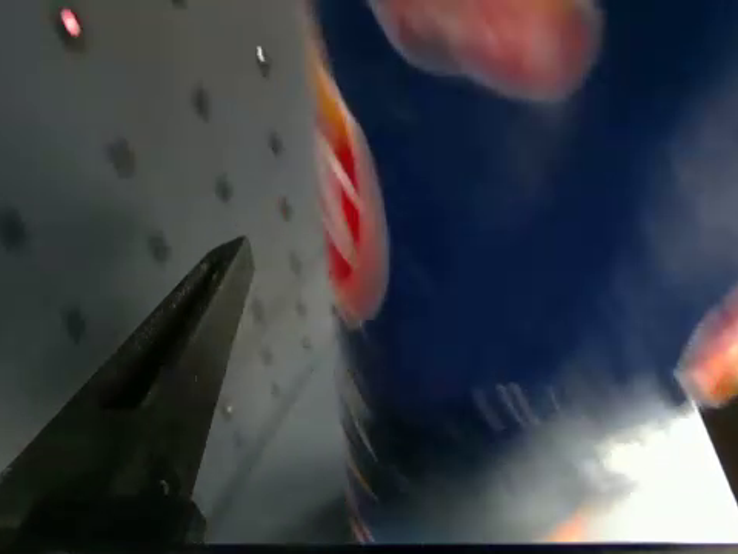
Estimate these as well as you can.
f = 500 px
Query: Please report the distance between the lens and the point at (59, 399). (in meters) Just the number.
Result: 0.10
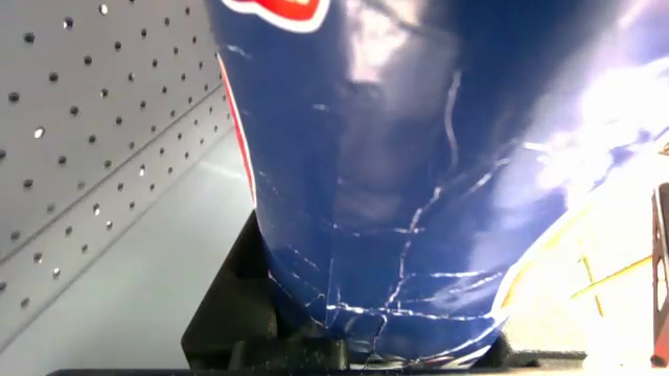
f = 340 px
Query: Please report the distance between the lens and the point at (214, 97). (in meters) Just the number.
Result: 0.35
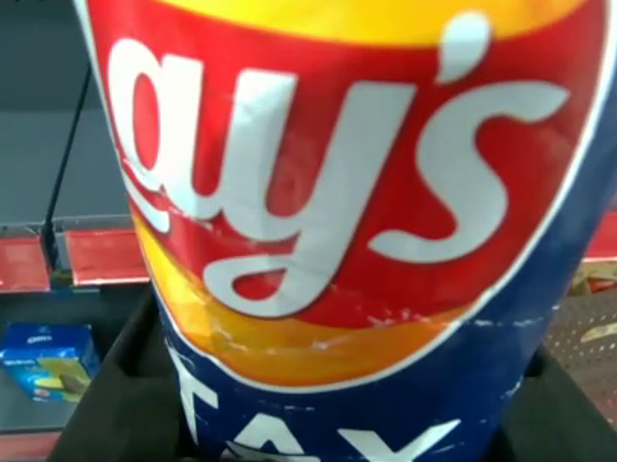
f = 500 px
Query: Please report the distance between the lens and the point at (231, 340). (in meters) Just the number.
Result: 0.06
